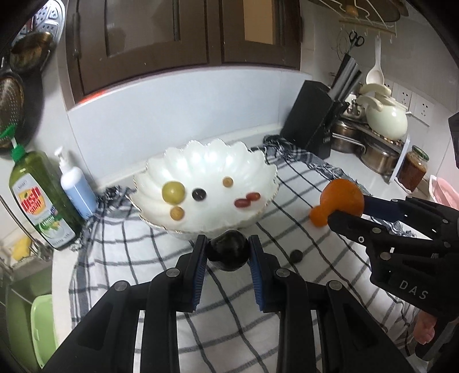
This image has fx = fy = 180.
1. If I tell someone to run a cable straight from the camera to one object, which needs more cable, the orange near (341, 194) or the green fruit near (172, 192)?
the green fruit
2. If a caption for this image read 'the orange near (341, 194) is on the left, the green fruit near (172, 192) is on the right', would the caption contain an error?
yes
